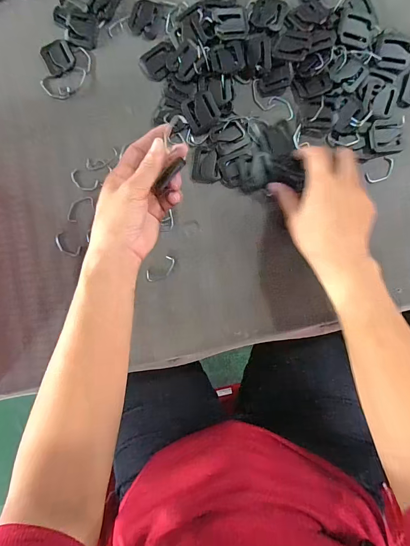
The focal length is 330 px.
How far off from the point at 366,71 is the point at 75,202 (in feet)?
1.15

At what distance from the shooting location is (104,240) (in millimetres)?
277

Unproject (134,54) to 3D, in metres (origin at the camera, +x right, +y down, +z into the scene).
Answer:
(-0.081, -0.252, 0.376)

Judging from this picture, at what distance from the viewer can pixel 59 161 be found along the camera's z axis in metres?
0.38

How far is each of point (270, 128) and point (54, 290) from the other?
30.5cm

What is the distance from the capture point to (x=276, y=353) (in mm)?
540

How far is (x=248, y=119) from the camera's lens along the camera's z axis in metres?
0.36

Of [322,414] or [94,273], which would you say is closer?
[94,273]

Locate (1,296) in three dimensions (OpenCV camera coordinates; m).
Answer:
(-0.237, 0.028, 0.379)

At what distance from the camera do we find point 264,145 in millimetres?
358

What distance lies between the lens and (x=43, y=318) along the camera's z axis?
14.83 inches

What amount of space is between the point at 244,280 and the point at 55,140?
0.889ft

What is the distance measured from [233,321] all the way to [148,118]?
0.25 metres

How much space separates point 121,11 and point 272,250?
326 mm

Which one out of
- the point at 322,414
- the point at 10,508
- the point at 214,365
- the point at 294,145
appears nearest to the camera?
the point at 10,508

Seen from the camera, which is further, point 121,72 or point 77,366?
point 121,72

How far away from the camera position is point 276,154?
14.04 inches

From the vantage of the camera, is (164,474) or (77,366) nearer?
(77,366)

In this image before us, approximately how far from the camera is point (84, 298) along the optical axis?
27.2 cm

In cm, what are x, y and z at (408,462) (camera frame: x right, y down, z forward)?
(16.6, 15.5, 26.7)

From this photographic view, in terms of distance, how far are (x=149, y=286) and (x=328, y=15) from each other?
35.2 centimetres

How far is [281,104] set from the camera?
35.9cm

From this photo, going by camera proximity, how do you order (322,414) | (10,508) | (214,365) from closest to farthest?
(10,508) → (322,414) → (214,365)
